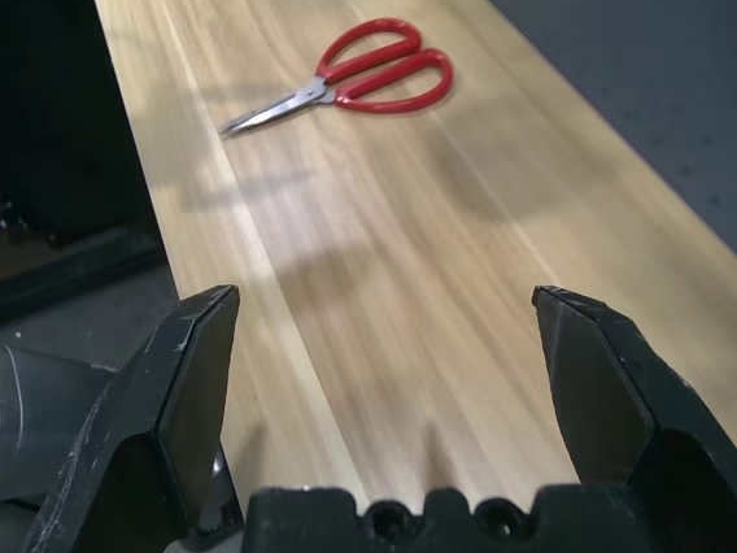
Input: How far away does the red-handled scissors at pixel (350, 81) sit from the point where this was shot, in centimeters? No need to be exact.
Output: 36 cm
Input: I need to know if the spot at (448, 48) is closer than 20 cm to the camera. True or false?
Output: false
Input: How far does the camera sit from the spot at (174, 448), in centimeters? No need to be exact.
Output: 8 cm
Input: am i right that the spot at (387, 51) is further from camera than the spot at (463, 218)
True or false?
Output: true
Input: The spot at (134, 344): less than 200 cm from camera? True or false?
Output: true
Input: How far does the spot at (614, 453) lie from the point of view of this shot, in centimeters? No need to be exact.
Output: 9 cm
